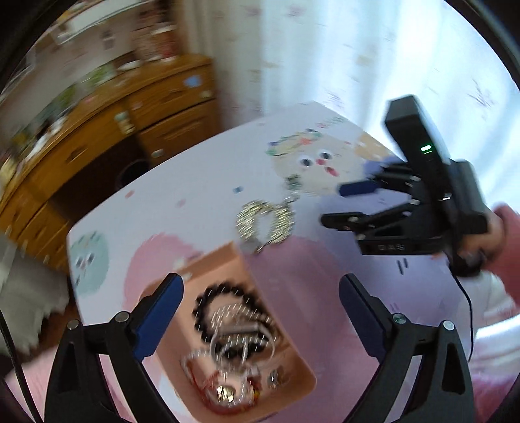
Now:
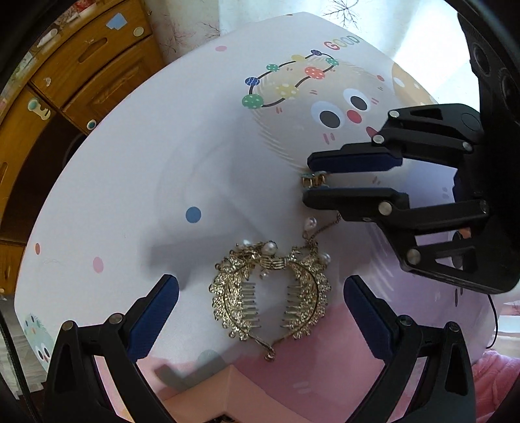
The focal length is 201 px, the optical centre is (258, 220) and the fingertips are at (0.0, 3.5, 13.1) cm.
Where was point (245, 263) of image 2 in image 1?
[255, 207]
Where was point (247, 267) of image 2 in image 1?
[256, 209]
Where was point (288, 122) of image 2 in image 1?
[285, 162]
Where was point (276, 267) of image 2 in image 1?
[269, 211]
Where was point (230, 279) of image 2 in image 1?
[247, 212]
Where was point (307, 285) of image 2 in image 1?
[282, 220]
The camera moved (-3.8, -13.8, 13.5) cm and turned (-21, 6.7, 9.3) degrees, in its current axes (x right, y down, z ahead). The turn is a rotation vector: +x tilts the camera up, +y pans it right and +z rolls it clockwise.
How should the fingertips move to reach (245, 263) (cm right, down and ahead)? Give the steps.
Same point in image 1: (255, 207)
Lens distortion: small
Corrected for the turn = (255, 207) rotated by (21, -6.7, -9.3) degrees = (221, 130)
Disparity in y = 130 - 263 = -133 px
Pixels from centre = 130 - 220 = -90 px
Depth = (focal length · move down - pixels from centre · move ahead) / disparity = (201 · (-13.8) - (-90) · 13.5) / (-133) = (-2773.8 - (-1215)) / (-133) = -1558.8 / (-133) = 11.7 cm
Right of the camera = (x - centre x) · depth / focal length = (245 - 258) · 11.7 / 201 = -0.8 cm
Down from the camera = (y - centre y) · depth / focal length = (263 - 220) · 11.7 / 201 = 2.5 cm
Offset = (right, down, depth) - fingertips = (-0.8, 2.5, 11.7) - (0.0, 3.5, 13.1) = (-0.8, -1.0, -1.4) cm
Between the fingers? maybe
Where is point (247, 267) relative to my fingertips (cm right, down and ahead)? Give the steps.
Same point in image 1: (256, 209)
Lens distortion: small
Corrected for the turn = (256, 209) rotated by (21, -6.7, -9.3) degrees = (222, 132)
Disparity in y = 132 - 267 = -135 px
Pixels from centre = 132 - 220 = -88 px
Depth = (focal length · move down - pixels from centre · move ahead) / disparity = (201 · (-13.8) - (-88) · 13.5) / (-135) = (-2773.8 - (-1188)) / (-135) = -1585.8 / (-135) = 11.7 cm
Right of the camera = (x - centre x) · depth / focal length = (247 - 258) · 11.7 / 201 = -0.6 cm
Down from the camera = (y - centre y) · depth / focal length = (267 - 220) · 11.7 / 201 = 2.7 cm
Offset = (right, down, depth) - fingertips = (-0.6, 2.7, 11.7) - (0.0, 3.5, 13.1) = (-0.6, -0.8, -1.4) cm
Between the fingers? maybe
